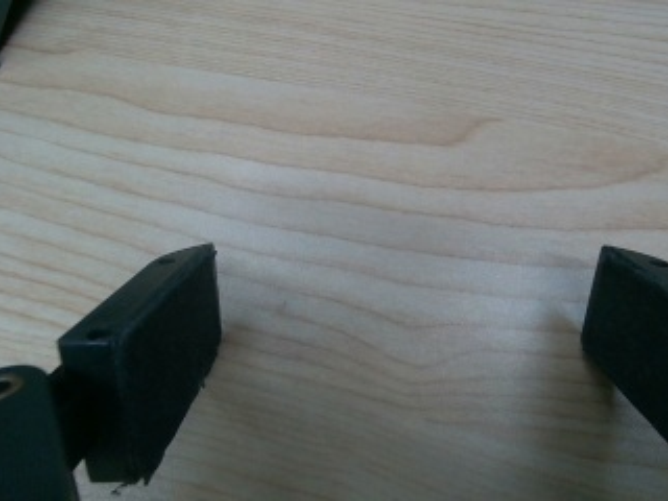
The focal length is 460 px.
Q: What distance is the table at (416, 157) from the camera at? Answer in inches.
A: 4.9 inches
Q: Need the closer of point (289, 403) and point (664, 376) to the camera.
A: point (664, 376)
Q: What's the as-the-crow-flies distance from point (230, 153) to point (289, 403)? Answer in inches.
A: 2.8 inches
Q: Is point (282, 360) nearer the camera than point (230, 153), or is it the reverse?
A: point (282, 360)
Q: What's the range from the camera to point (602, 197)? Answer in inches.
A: 4.5 inches
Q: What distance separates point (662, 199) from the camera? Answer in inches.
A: 4.5 inches
